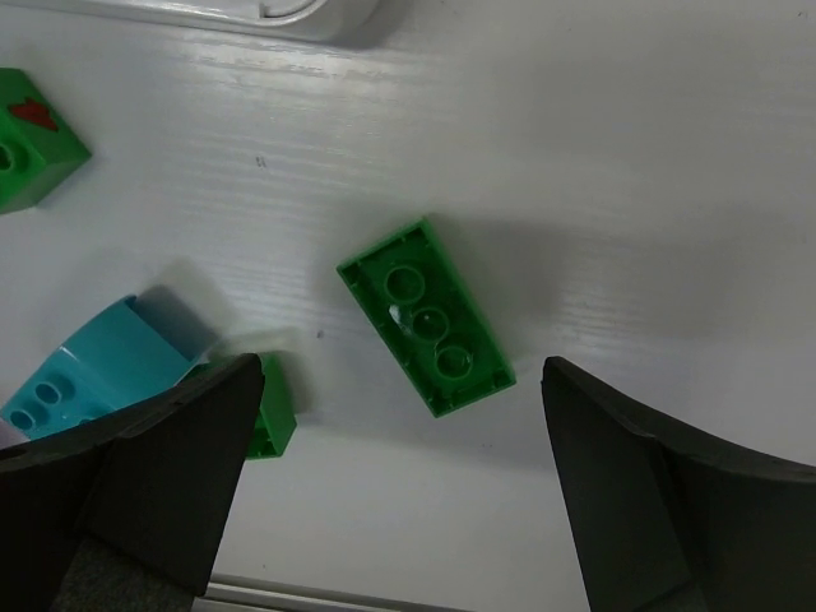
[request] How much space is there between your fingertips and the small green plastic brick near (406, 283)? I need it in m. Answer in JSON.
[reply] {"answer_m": 0.027}
